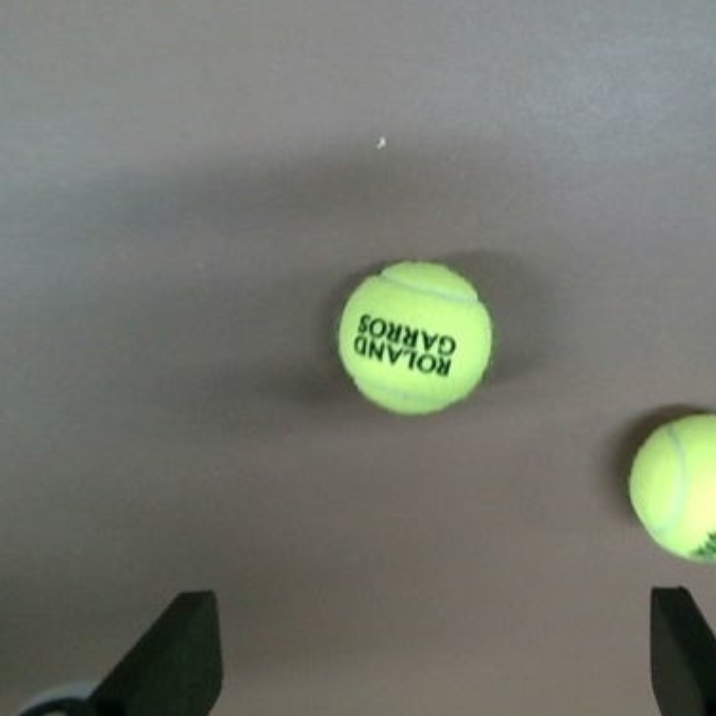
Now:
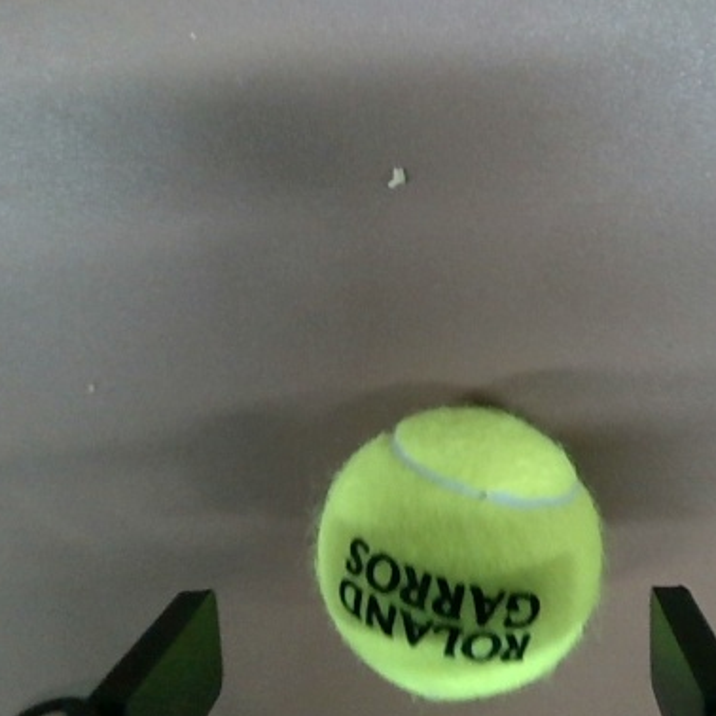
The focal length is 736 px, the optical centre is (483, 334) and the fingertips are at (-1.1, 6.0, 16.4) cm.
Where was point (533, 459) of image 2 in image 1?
[453, 279]
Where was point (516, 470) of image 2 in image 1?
[444, 283]
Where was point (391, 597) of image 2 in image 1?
[381, 339]
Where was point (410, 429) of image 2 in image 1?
[389, 269]
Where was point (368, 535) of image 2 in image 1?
[370, 312]
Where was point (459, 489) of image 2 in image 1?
[415, 288]
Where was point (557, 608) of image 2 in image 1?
[466, 350]
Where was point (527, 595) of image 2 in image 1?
[449, 338]
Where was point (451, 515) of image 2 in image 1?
[411, 298]
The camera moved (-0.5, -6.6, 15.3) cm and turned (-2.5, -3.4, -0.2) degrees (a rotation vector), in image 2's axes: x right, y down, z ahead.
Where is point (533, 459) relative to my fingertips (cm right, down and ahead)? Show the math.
Match in image 1: (453, 279)
Lens distortion: small
Without the rotation = (453, 279) rotated by (2.5, 3.4, 0.2) degrees = (497, 247)
Disparity in y = 247 - 459 = -212 px
Pixels from centre = 247 - 334 = -87 px
Depth = (focal length * move down - pixels from centre * move ahead) / disparity = (736 * (-6.6) - (-87) * 15.3) / (-212) = (-4857.6 - (-1331.1)) / (-212) = -3526.5 / (-212) = 16.6 cm
Right of the camera = (x - centre x) * depth / focal length = (533 - 483) * 16.6 / 736 = 1.1 cm
Down from the camera = (y - centre y) * depth / focal length = (459 - 334) * 16.6 / 736 = 2.8 cm
From the fingertips = (right, down, depth) - fingertips = (1.1, 2.8, 16.6) - (-1.1, 6.0, 16.4) = (2.2, -3.2, 0.2) cm
Between the fingers? no
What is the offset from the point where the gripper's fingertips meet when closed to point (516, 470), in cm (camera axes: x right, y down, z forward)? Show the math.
Match in image 1: (444, 283)
Lens distortion: small
Without the rotation = (444, 283) rotated by (2.5, 3.4, 0.2) degrees = (488, 251)
Disparity in y = 251 - 470 = -219 px
Pixels from centre = 251 - 334 = -83 px
Depth = (focal length * move down - pixels from centre * move ahead) / disparity = (736 * (-6.6) - (-83) * 15.3) / (-219) = (-4857.6 - (-1269.9)) / (-219) = -3587.7 / (-219) = 16.4 cm
Right of the camera = (x - centre x) * depth / focal length = (516 - 483) * 16.4 / 736 = 0.7 cm
Down from the camera = (y - centre y) * depth / focal length = (470 - 334) * 16.4 / 736 = 3.0 cm
From the fingertips = (right, down, depth) - fingertips = (0.7, 3.0, 16.4) - (-1.1, 6.0, 16.4) = (1.8, -3.0, 0.0) cm
Between the fingers? no
